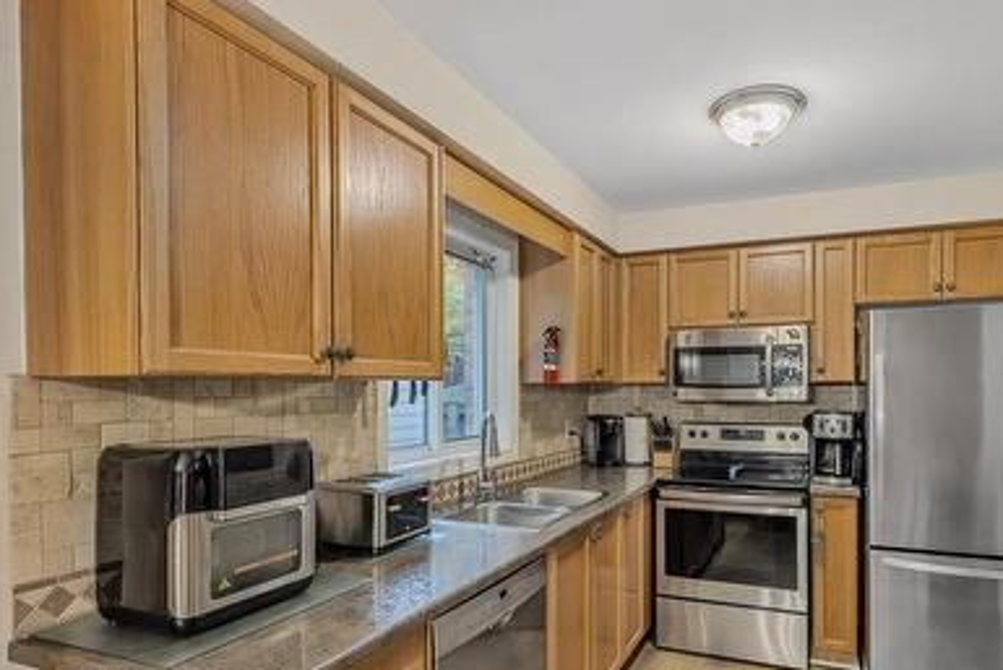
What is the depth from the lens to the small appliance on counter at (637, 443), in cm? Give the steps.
Edges: (637, 413), (637, 466)
True span across the line of sight ~ 30.9 cm
Span in the image = 466 - 413 = 53 px
Focal length ~ 610 px
Depth = focal length * true span / span in the image = 610 * 30.9 / 53 = 355.6 cm
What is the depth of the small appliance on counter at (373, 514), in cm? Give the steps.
Edges: (316, 513), (431, 513)
True span across the line of sight ~ 32.0 cm
Span in the image = 431 - 316 = 115 px
Depth = focal length * true span / span in the image = 610 * 32.0 / 115 = 169.7 cm
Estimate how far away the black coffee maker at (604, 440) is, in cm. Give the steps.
Edges: (602, 413), (602, 467)
True span across the line of sight ~ 31.3 cm
Span in the image = 467 - 413 = 54 px
Depth = focal length * true span / span in the image = 610 * 31.3 / 54 = 353.6 cm
